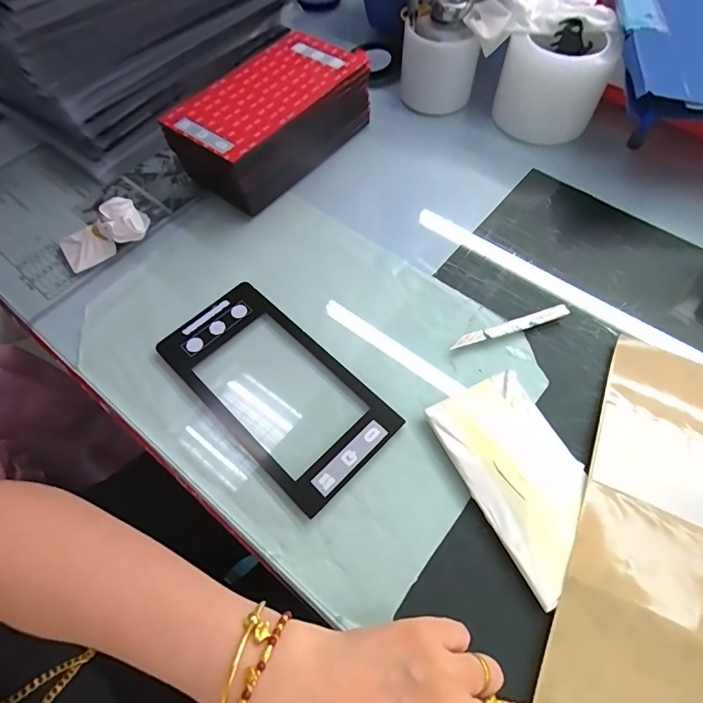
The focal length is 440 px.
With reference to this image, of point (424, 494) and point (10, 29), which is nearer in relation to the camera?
point (424, 494)

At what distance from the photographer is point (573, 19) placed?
1.580 feet

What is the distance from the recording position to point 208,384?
360mm

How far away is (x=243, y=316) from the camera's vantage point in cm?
39.3

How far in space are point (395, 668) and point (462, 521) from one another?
0.362 feet

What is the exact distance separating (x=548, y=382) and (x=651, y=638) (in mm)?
178

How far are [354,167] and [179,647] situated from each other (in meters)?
0.500

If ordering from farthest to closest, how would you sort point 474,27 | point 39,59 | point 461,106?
point 461,106 > point 474,27 > point 39,59

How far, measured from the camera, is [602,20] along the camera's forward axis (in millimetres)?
474

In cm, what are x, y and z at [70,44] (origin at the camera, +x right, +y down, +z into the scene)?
(-26.3, -28.7, 41.4)

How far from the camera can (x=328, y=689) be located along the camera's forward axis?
0.705 ft

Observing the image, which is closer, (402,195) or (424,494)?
(424,494)

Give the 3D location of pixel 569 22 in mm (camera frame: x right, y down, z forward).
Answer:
(238, -360, 484)

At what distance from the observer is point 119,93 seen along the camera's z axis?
0.480 m

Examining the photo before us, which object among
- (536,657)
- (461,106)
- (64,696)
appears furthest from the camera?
(461,106)

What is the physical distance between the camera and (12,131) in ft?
1.786

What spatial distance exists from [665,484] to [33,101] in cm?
67.2

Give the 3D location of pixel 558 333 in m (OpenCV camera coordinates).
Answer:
(0.180, -0.015, 0.385)

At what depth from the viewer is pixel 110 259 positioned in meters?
0.429

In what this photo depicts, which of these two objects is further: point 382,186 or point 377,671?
point 382,186

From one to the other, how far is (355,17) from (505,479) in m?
0.848

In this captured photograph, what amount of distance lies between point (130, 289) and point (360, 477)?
0.278 metres

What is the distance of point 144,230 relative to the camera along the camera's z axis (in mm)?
425
